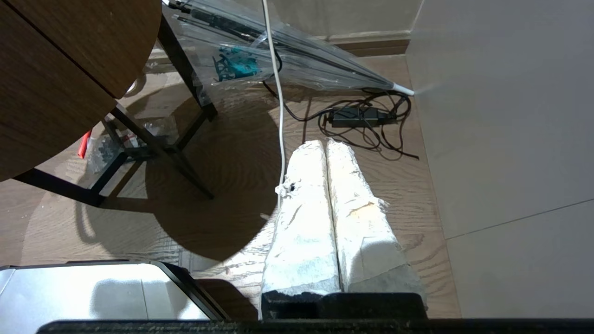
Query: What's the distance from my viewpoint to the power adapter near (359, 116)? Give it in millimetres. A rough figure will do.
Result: 736 mm
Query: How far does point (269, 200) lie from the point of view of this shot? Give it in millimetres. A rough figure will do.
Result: 715 mm
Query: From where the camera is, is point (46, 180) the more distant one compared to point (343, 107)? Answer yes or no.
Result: no
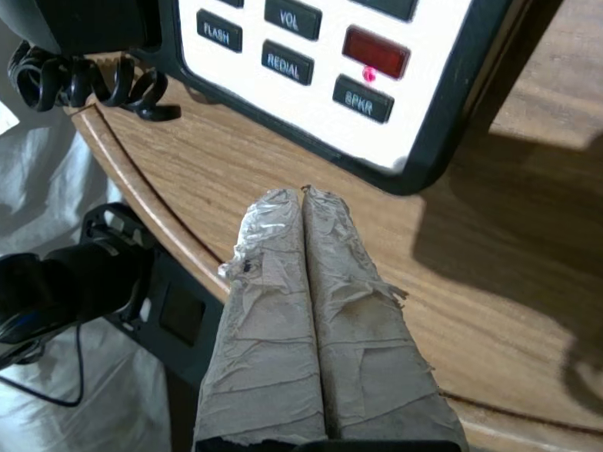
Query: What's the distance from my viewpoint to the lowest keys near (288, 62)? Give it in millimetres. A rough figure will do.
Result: 122 mm
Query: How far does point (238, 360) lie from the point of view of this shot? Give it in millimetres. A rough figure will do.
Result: 78 mm
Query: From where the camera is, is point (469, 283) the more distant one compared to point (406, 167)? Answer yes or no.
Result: yes
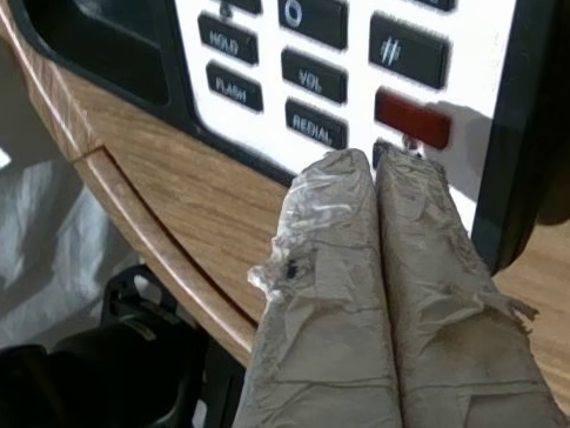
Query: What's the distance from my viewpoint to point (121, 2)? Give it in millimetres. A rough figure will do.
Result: 181 mm
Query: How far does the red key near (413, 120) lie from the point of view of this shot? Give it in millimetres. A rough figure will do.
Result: 137 mm
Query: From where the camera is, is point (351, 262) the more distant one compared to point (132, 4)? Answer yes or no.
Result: no
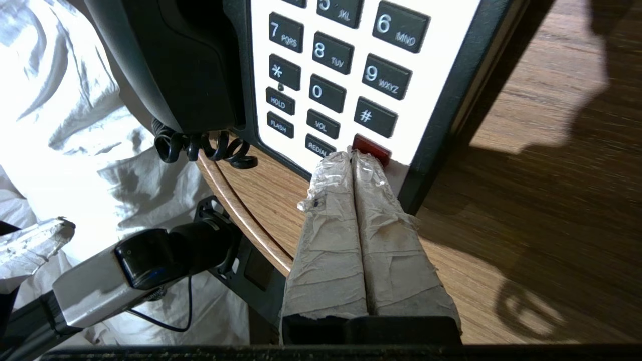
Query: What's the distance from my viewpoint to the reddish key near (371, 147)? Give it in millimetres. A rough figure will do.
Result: 119 mm
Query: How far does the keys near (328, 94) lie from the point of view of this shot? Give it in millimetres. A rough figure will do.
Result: 116 mm
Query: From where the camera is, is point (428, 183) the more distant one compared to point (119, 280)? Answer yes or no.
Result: no
